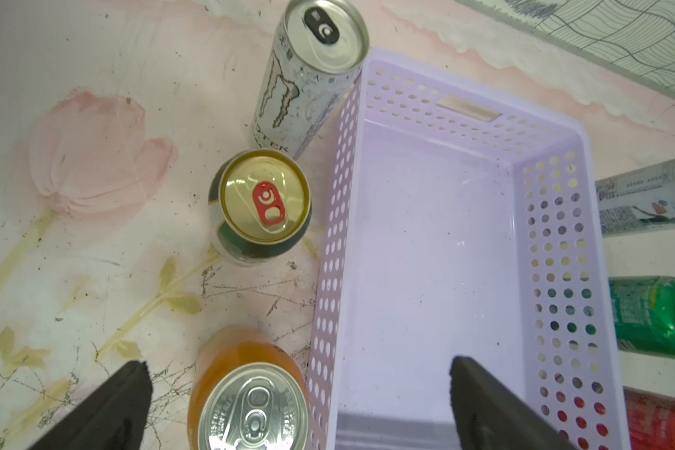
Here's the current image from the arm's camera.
From the hand's current position, the gold-topped can near (259, 193) is to the left.
Lining my fingers up with the lavender basket near (462, 256) takes a sideways move of 18 cm right.
In the gripper's forward direction, the gap from the tips to the lavender basket near (462, 256) measures 22 cm.
From the end effector fingertips to the bright green can near (667, 312) it is 35 cm.
Distance from the fingertips to the orange can near (247, 415): 8 cm.
To line up on the silver-white can near (322, 44), the camera view shows the gripper should go up.
